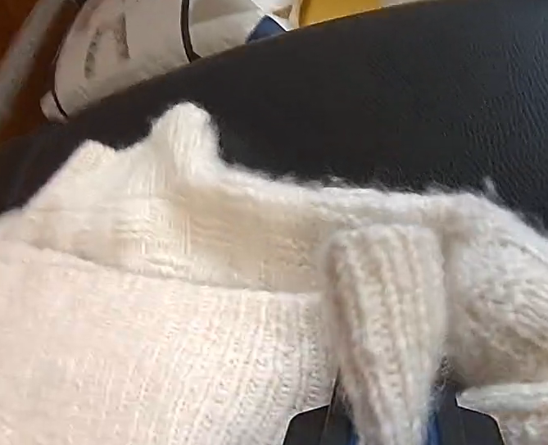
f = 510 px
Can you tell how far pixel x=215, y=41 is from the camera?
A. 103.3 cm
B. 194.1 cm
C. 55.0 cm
C.
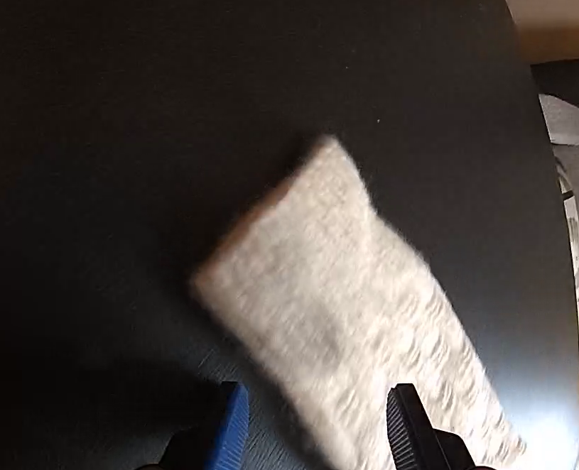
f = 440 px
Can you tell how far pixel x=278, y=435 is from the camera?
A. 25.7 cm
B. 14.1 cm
B.
